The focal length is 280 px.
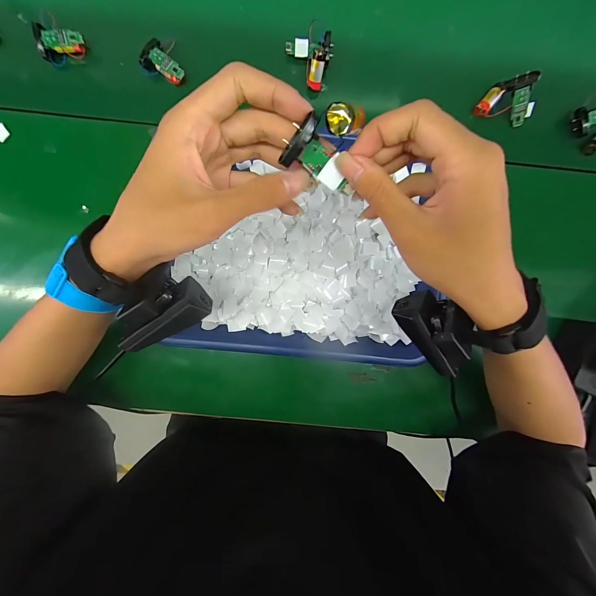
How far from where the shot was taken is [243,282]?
33.2 centimetres

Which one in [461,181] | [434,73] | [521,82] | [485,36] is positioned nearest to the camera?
[461,181]

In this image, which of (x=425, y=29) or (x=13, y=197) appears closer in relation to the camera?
(x=13, y=197)

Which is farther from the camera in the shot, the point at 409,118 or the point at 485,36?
the point at 485,36

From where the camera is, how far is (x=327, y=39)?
32.6cm

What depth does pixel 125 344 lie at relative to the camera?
0.697 feet

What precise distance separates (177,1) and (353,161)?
1.217ft

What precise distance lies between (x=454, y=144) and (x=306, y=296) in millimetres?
213

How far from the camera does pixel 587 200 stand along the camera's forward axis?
0.400 metres

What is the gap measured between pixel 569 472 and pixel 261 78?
0.377m

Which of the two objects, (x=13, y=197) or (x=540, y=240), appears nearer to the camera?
(x=13, y=197)

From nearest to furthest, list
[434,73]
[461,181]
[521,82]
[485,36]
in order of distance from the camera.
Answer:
[461,181], [521,82], [485,36], [434,73]

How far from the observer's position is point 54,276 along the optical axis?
189 millimetres

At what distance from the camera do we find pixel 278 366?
360mm

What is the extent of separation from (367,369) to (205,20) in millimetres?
475

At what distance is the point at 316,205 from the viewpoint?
326mm

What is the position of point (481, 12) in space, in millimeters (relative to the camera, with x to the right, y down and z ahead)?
(256, -399, 396)

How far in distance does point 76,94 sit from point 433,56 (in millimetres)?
515

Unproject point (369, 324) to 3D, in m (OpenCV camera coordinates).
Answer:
(0.085, 0.031, 0.337)

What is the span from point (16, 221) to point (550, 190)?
75.2 cm

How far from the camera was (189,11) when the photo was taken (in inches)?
13.67

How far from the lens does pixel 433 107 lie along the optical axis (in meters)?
0.147

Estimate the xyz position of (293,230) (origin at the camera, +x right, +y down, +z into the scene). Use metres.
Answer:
(-0.005, -0.079, 0.331)
